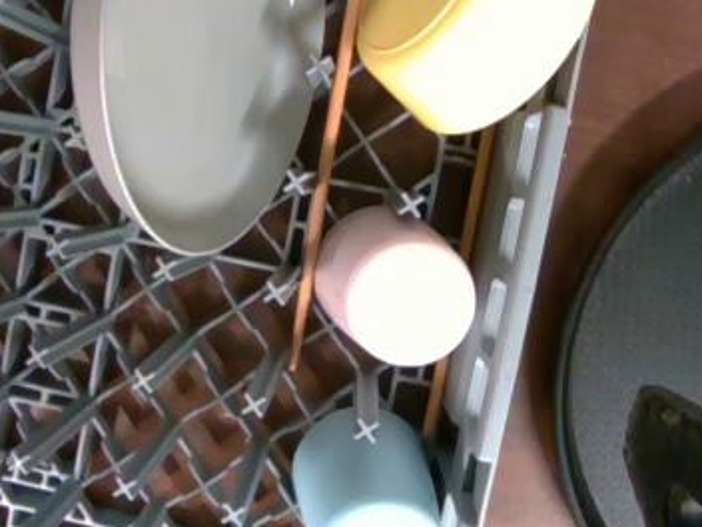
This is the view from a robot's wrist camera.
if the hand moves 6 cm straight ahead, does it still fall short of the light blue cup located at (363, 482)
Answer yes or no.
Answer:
Yes.
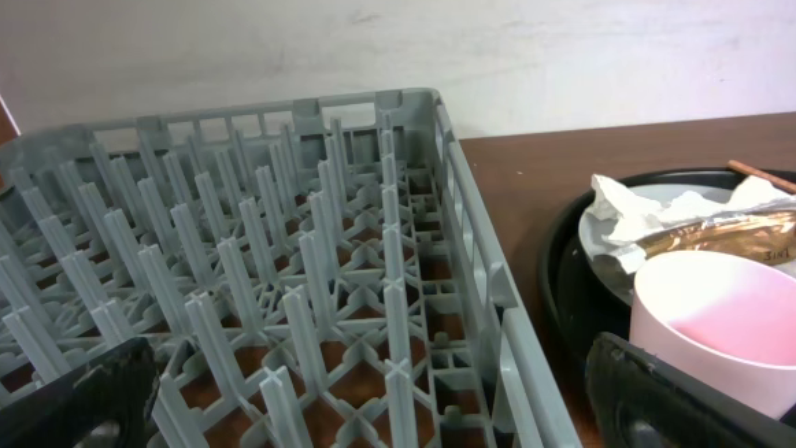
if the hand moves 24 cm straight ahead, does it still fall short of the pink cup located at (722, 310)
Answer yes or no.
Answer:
No.
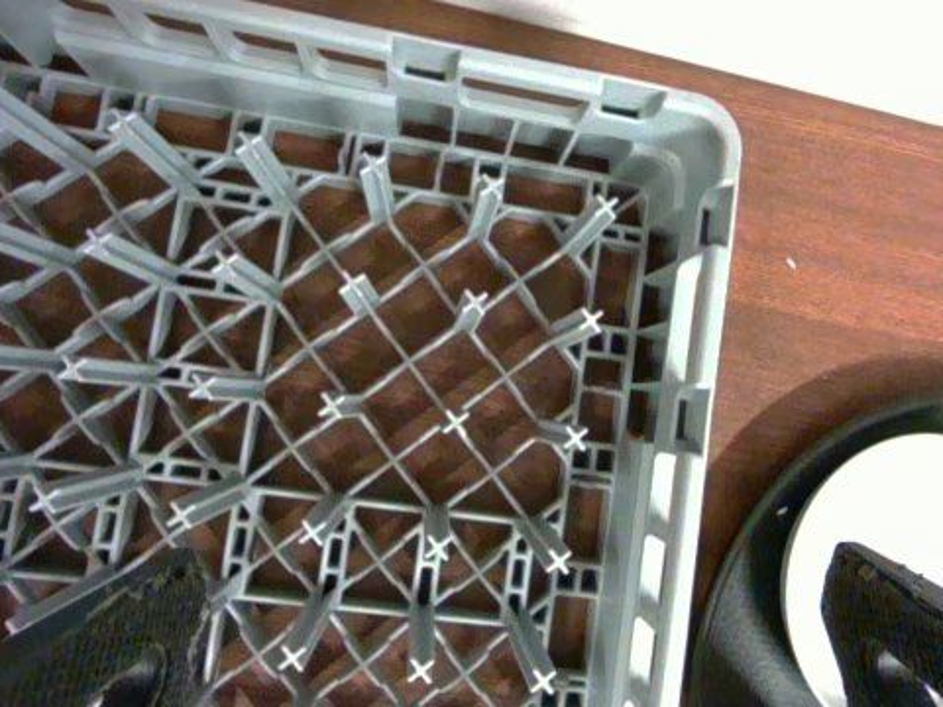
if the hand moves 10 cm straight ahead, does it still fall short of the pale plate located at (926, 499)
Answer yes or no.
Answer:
Yes.
